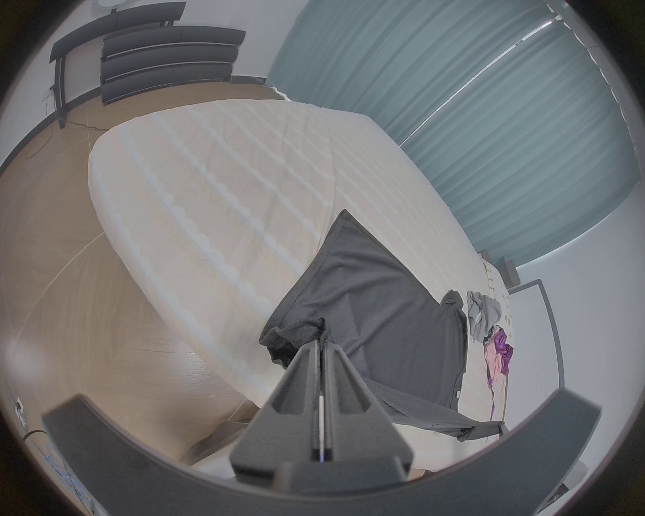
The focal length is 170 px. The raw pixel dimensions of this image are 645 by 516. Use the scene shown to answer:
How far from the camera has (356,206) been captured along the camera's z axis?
40.8 centimetres

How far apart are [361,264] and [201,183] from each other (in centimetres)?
30.9

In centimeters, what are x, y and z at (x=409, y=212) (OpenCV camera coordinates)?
(31.6, -16.6, 58.0)

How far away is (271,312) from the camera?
217mm

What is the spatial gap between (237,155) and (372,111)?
59.40 inches

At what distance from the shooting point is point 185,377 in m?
0.385

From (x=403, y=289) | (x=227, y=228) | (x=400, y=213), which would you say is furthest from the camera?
(x=400, y=213)

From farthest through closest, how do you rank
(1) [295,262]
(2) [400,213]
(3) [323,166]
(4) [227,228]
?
(2) [400,213], (3) [323,166], (1) [295,262], (4) [227,228]

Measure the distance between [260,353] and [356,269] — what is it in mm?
210

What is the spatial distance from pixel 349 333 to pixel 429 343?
257 mm

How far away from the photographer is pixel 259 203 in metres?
0.268

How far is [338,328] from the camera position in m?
0.245

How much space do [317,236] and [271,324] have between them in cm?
16.7

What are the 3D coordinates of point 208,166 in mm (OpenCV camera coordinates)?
(-191, -155, 242)

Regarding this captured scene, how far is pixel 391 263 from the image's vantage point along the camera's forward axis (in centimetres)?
38.1

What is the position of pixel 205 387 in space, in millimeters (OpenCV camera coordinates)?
(-363, 403, 404)

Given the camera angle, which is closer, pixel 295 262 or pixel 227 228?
pixel 227 228

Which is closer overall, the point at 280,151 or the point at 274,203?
the point at 274,203

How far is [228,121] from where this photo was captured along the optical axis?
0.305 m

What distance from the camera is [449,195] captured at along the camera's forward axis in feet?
4.249

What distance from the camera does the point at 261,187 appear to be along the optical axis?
28.2cm

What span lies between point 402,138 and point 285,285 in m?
1.604

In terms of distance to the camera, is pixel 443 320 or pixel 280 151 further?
pixel 443 320
